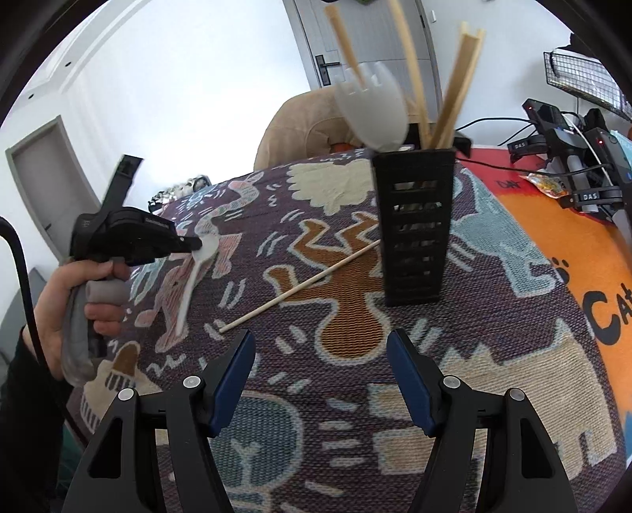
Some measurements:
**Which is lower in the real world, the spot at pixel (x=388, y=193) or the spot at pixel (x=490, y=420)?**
the spot at pixel (x=490, y=420)

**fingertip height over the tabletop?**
4.7 centimetres

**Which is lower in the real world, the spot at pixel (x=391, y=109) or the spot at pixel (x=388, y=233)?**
the spot at pixel (x=388, y=233)

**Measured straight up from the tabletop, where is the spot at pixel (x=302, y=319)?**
0.0 centimetres

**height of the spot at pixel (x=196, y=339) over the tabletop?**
0.0 centimetres

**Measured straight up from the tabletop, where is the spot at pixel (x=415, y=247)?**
5.8 centimetres

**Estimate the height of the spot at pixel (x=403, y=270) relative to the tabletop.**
3.9 centimetres

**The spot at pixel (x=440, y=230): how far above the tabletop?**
6.9 centimetres

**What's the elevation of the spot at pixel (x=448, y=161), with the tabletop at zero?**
11.4 centimetres

